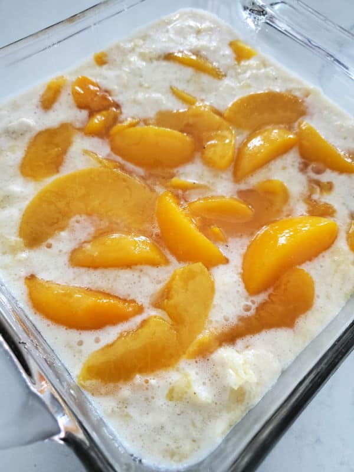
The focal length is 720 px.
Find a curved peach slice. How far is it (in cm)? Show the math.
Pixel: (88, 202)
Endpoints: (23, 214), (153, 192)
Size in the image = sqrt((153 - 23)^2 + (214 - 192)^2) = 132 px
True size ≈ 6.8 cm
Distance = focal length * true size / size in the image = 720 * 6.8 / 132 = 37.1 cm
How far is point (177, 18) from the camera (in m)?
0.468
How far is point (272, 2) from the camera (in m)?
0.472
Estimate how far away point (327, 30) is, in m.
0.449
